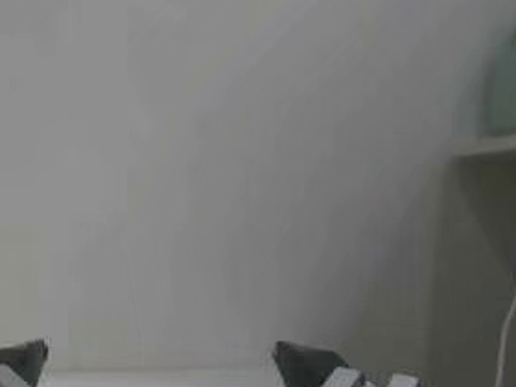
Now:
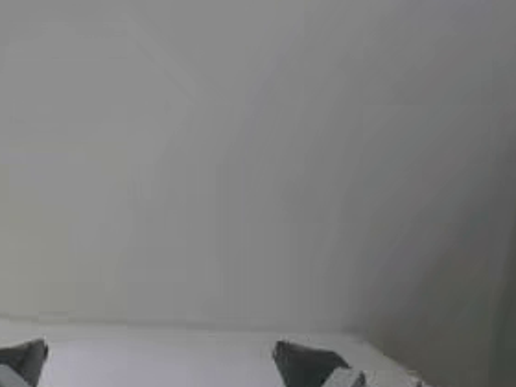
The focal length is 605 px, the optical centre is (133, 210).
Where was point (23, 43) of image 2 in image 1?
out of view
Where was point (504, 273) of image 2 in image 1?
[427, 299]
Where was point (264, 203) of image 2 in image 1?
[200, 244]
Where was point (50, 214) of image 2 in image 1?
out of view
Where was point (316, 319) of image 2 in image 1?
[257, 354]
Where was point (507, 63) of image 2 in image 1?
[409, 107]
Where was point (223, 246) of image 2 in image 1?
[164, 287]
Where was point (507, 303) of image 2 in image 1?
[433, 327]
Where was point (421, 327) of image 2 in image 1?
[356, 355]
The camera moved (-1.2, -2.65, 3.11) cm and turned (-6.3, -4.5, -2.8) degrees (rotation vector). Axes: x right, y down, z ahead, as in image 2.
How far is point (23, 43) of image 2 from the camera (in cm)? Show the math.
Match in image 1: out of view, so can't triangulate
Estimated depth ≈ 66.8 cm
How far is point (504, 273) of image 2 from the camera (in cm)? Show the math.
Match in image 1: (427, 299)
Lens distortion: small
Corrected for the turn = (427, 299) rotated by (6.3, 4.5, 2.8) degrees = (481, 250)
Parallax in x = 481 - 504 = -23 px
Pixels from centre = 481 - 133 = 348 px
Depth = (focal length × move right - pixels from centre × move ahead) / parallax = (605 × (-1.2) - 348 × 3.11) / (-23) = (-726 - 1082.28) / (-23) = -1808.28 / (-23) = 78.6 cm
